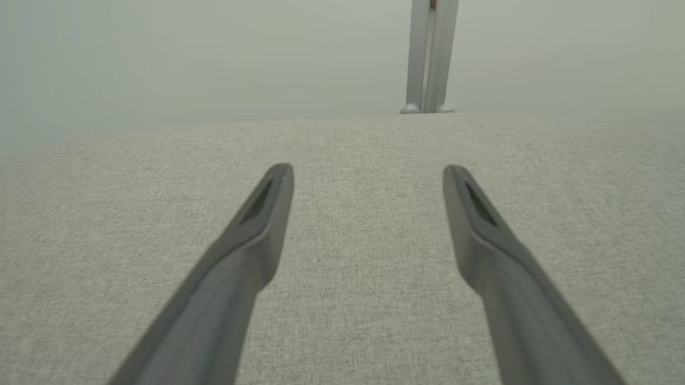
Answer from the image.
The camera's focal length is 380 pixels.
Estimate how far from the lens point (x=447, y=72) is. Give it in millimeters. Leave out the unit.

684

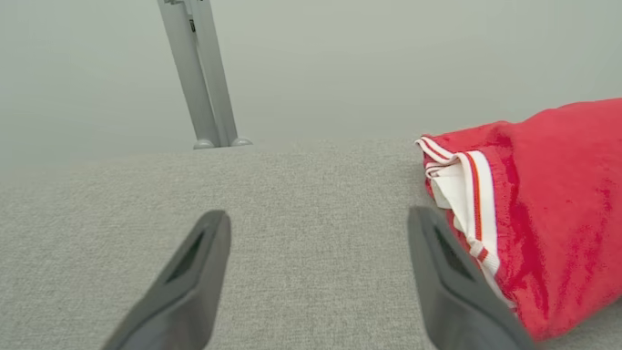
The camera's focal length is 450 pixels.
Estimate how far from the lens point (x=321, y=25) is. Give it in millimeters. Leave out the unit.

681

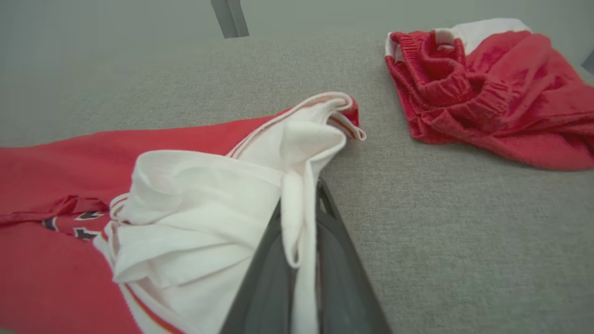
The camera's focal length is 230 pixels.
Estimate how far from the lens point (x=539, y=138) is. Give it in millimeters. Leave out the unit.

148

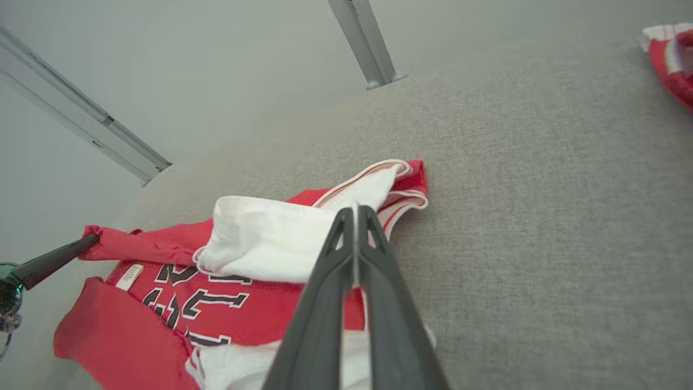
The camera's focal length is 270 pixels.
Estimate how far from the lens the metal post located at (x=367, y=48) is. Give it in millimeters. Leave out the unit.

589

